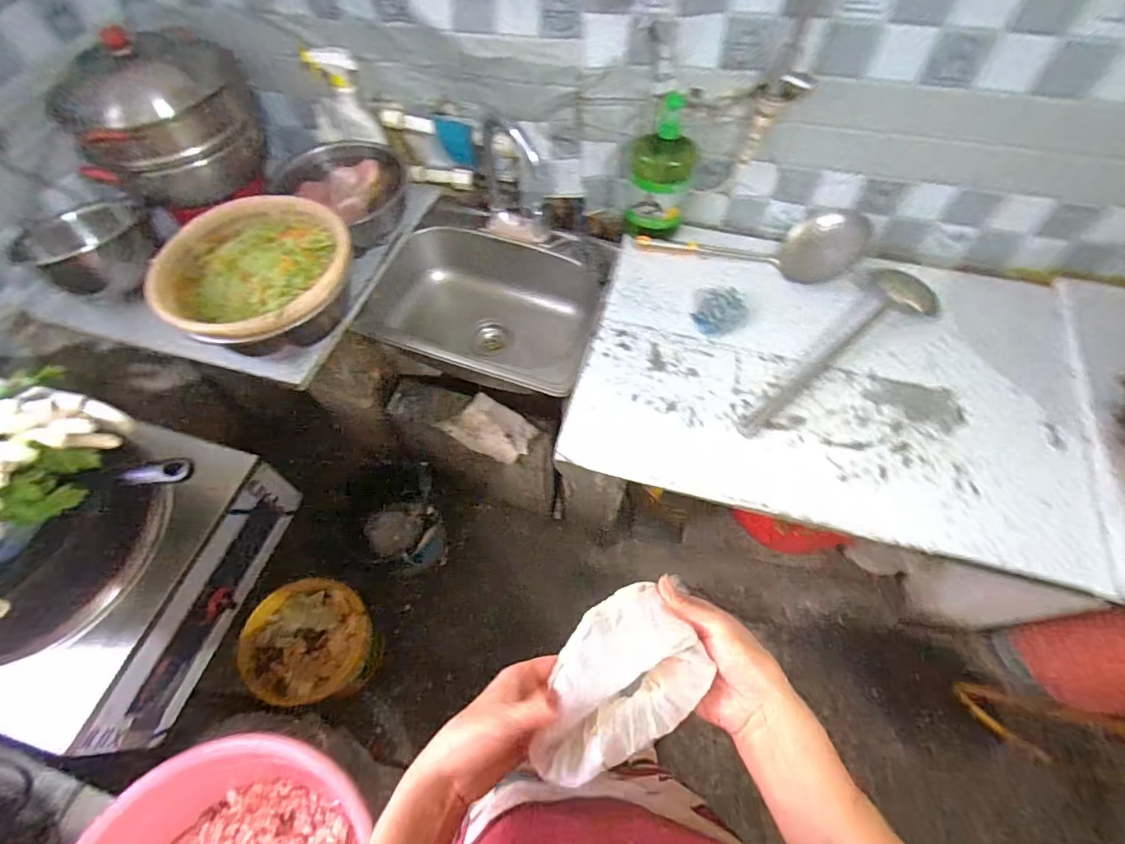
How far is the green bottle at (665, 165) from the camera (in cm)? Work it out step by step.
Edge pixels: (676, 91), (649, 237)
Actual size ~ 28.6 cm
Size in pixels = sqrt((676 - 649)**2 + (237 - 91)**2) = 148 px
Focal length ~ 500 px
Distance from the camera = focal length * actual size / size in pixels = 500 * 28.6 / 148 = 96.6 cm
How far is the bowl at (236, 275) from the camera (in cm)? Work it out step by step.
Edge pixels: (145, 276), (350, 276)
Actual size ~ 36.0 cm
Size in pixels = 350 - 145 = 205 px
Distance from the camera = focal length * actual size / size in pixels = 500 * 36.0 / 205 = 87.8 cm
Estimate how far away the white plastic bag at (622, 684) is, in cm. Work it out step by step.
Edge pixels: (528, 766), (689, 625)
Actual size ~ 17.4 cm
Size in pixels = sqrt((689 - 528)**2 + (766 - 625)**2) = 214 px
Distance from the camera = focal length * actual size / size in pixels = 500 * 17.4 / 214 = 40.7 cm
